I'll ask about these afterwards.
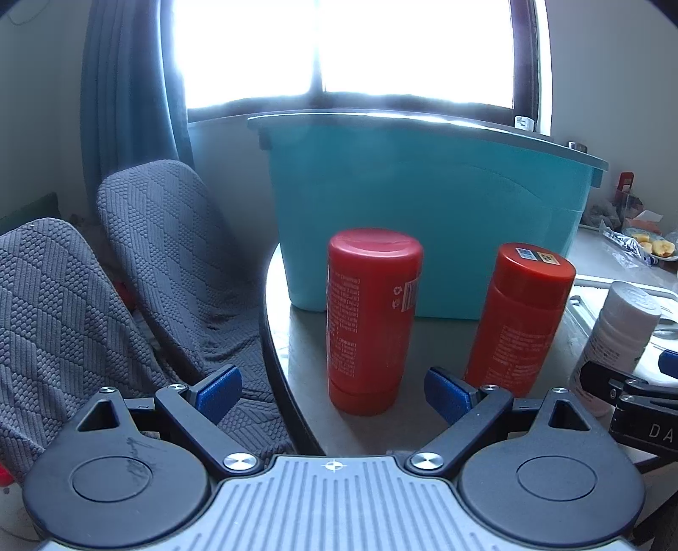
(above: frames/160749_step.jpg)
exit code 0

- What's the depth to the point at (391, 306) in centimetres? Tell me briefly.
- Estimated at 16 centimetres.
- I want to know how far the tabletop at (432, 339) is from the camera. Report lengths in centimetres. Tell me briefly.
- Its depth is about 27 centimetres.
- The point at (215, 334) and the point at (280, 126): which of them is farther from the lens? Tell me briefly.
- The point at (215, 334), it's more distant.
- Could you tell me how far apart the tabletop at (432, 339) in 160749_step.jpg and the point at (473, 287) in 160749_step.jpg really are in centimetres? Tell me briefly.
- roughly 6 centimetres
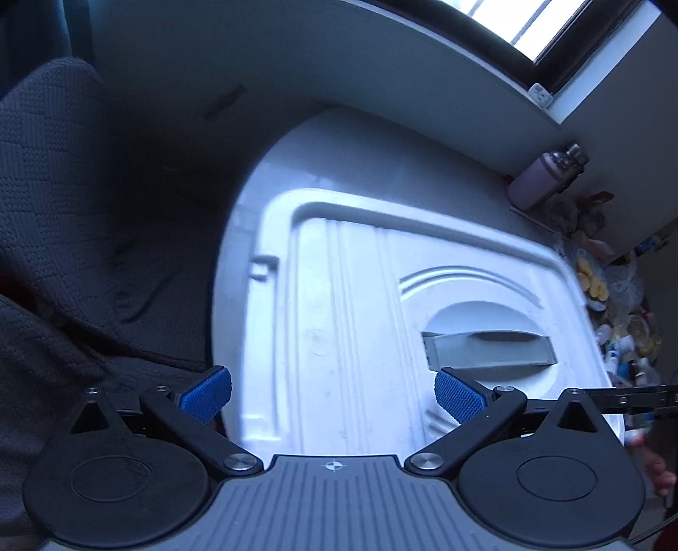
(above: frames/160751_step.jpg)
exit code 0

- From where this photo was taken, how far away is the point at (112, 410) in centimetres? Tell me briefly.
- I'd say 7 centimetres.
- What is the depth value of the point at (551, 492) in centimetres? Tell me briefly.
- 4 centimetres, roughly.
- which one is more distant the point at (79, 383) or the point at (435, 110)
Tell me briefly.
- The point at (435, 110), it's more distant.
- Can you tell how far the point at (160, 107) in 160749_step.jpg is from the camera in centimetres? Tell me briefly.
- It's about 74 centimetres away.
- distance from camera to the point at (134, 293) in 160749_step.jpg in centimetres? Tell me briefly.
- It's roughly 56 centimetres from the lens.
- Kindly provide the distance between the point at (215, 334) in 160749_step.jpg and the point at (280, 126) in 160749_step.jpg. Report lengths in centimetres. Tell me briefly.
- Roughly 67 centimetres in a straight line.
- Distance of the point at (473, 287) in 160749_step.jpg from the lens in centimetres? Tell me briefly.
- Looks like 26 centimetres.
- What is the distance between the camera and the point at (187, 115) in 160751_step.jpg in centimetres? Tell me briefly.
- 62 centimetres from the camera.
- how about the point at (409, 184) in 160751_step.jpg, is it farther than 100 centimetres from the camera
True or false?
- False
